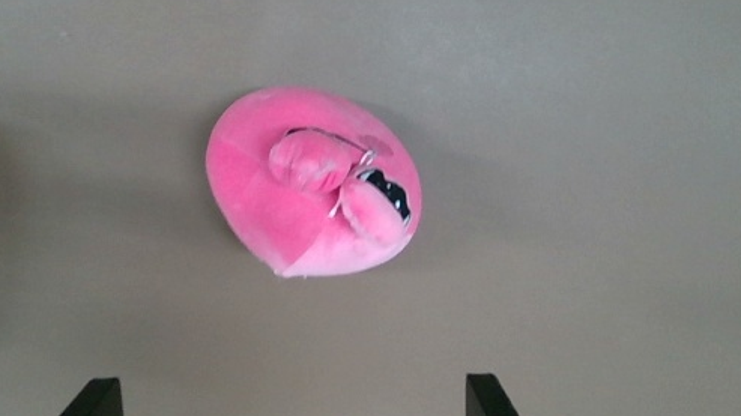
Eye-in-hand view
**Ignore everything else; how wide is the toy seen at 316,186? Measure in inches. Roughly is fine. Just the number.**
7

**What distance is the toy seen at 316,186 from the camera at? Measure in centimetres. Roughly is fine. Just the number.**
39

